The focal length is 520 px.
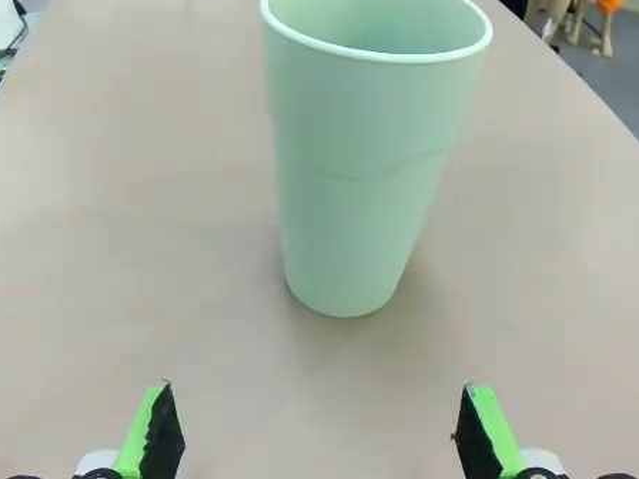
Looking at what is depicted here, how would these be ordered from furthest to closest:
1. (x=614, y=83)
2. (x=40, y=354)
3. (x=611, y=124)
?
(x=614, y=83) > (x=611, y=124) > (x=40, y=354)

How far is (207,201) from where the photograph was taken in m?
0.33

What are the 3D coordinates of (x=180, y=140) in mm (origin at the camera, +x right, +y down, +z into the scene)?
(-103, -74, 373)

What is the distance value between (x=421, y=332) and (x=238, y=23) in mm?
392

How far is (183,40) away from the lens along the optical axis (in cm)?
48.3

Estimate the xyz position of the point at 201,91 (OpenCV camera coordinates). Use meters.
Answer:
(-0.099, -0.125, 0.419)

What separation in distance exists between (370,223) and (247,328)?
0.318ft

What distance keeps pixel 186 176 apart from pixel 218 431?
0.18m

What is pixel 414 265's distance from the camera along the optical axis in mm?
305

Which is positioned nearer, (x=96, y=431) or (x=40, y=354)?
(x=96, y=431)

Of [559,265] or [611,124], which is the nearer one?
[559,265]

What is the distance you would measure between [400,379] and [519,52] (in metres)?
0.42

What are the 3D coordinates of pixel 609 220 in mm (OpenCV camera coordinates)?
(215, -15, 344)

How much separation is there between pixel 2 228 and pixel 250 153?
0.602 ft

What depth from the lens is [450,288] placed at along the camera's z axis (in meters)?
0.29

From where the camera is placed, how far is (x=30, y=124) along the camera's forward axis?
15.09 inches

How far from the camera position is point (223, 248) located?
0.31m

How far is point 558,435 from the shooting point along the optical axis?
0.768 feet

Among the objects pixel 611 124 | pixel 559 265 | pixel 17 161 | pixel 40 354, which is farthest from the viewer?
pixel 611 124

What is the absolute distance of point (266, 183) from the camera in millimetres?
346

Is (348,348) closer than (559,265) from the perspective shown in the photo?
Yes

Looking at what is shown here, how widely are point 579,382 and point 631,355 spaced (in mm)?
46

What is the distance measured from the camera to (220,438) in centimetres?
22.9
